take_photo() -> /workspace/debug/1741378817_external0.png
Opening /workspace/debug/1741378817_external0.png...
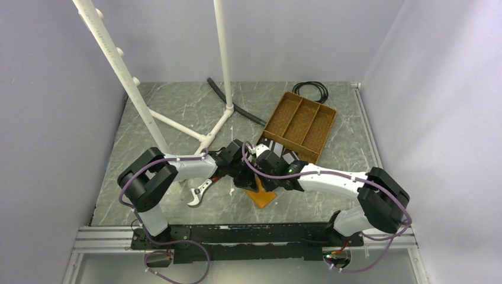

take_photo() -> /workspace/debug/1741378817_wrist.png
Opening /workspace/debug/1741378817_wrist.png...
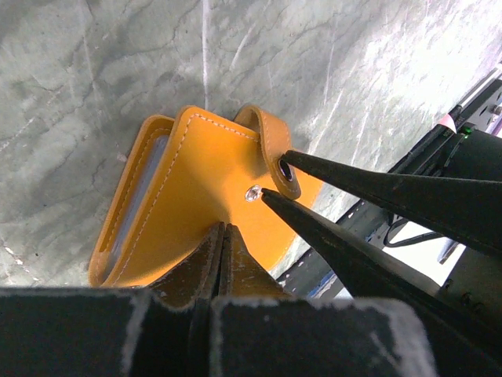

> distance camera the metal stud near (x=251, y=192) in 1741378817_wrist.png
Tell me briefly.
Roughly 147 millimetres.
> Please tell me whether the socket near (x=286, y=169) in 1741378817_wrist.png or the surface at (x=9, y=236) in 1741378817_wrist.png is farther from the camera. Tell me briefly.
I think the socket near (x=286, y=169) in 1741378817_wrist.png.
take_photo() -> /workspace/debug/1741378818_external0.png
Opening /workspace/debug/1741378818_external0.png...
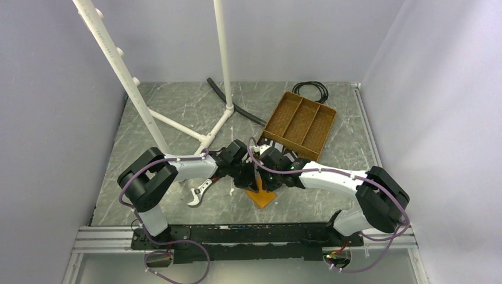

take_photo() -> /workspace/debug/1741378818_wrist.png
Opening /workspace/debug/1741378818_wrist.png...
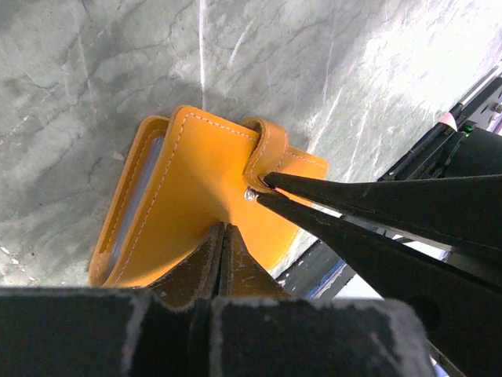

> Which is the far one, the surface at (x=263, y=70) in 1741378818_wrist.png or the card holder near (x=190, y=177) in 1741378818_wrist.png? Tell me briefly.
The surface at (x=263, y=70) in 1741378818_wrist.png, it's more distant.
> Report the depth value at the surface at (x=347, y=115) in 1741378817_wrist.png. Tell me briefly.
The surface at (x=347, y=115) in 1741378817_wrist.png sits about 208 millimetres away.
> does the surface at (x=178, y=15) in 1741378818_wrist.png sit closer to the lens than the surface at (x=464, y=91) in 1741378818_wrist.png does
yes
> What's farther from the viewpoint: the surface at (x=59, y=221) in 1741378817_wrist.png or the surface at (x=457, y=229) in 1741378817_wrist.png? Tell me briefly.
Farther: the surface at (x=59, y=221) in 1741378817_wrist.png
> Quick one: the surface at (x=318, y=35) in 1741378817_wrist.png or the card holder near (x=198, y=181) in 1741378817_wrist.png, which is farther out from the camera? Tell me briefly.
The surface at (x=318, y=35) in 1741378817_wrist.png, by depth.
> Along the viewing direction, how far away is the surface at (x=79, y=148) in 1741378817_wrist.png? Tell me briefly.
It's roughly 108 millimetres from the lens.
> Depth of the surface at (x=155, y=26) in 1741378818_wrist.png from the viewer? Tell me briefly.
It's 105 millimetres away.
